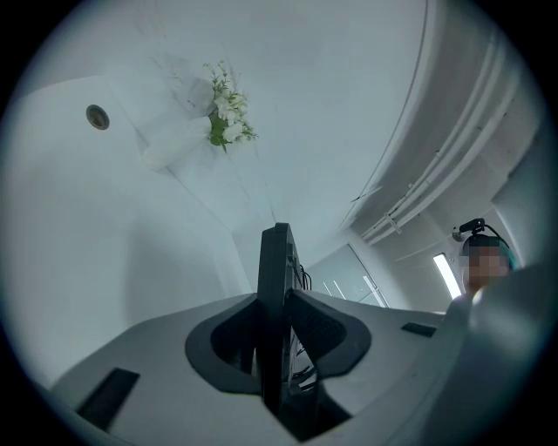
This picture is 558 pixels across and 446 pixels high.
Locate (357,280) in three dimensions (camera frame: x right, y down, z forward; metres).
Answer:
(1.590, 1.175, 2.338)

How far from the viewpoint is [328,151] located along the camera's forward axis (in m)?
0.662

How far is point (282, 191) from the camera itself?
2.546 ft

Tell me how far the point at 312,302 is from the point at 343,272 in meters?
2.865

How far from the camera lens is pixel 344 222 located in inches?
88.68

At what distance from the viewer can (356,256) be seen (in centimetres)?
254.6

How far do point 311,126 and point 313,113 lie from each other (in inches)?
2.35

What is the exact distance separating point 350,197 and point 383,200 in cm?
164.4

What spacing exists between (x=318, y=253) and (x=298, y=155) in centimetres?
240.7

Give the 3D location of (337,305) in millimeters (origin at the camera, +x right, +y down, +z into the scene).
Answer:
(37, 52, 72)

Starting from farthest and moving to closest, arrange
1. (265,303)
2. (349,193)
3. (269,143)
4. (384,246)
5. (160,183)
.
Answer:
(384,246) → (349,193) → (269,143) → (160,183) → (265,303)

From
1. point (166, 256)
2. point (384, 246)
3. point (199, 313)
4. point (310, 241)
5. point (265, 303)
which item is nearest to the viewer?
point (199, 313)

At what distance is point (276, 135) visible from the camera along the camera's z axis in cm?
46.5

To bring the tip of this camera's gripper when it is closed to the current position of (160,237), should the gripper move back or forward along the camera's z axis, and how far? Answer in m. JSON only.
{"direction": "forward", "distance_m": 0.134}

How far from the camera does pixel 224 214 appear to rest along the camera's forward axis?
0.699m

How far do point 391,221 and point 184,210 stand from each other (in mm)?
2518

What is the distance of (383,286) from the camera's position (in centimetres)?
214.8

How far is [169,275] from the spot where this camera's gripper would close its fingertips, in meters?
0.273

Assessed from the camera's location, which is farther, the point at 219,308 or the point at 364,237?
the point at 364,237

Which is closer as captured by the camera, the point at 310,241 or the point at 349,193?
the point at 349,193

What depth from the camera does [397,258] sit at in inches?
89.40

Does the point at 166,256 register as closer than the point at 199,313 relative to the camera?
No

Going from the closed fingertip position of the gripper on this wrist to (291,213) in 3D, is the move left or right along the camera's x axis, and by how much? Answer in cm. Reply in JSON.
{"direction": "right", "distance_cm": 8.5}

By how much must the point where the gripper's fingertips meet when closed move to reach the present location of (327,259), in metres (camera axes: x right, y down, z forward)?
(0.984, 0.694, 2.512)

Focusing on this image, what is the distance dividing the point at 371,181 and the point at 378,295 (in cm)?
231.1

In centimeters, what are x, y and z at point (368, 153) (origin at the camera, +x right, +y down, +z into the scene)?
(69.9, -55.6, 85.5)

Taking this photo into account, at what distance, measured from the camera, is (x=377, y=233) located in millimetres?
2274
